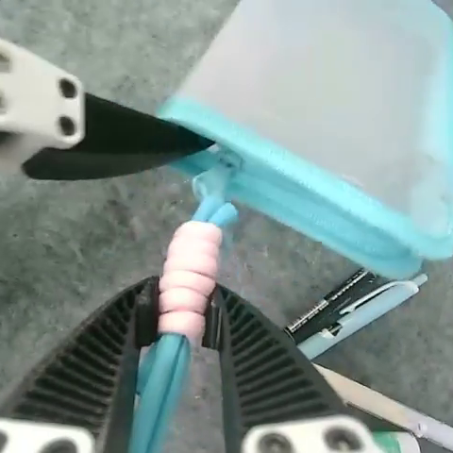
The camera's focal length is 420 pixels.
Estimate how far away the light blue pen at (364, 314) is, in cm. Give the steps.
Physical size ≈ 1.4 cm
Opposite edges: (356, 302), (369, 323)
Size in pixels = √((369 − 356)² + (323 − 302)²) = 25 px
Depth = focal length × physical size / size in pixels = 420 × 1.4 / 25 = 23.5 cm
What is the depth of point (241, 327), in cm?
11.2
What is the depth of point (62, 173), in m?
0.131
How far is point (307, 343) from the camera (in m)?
0.248
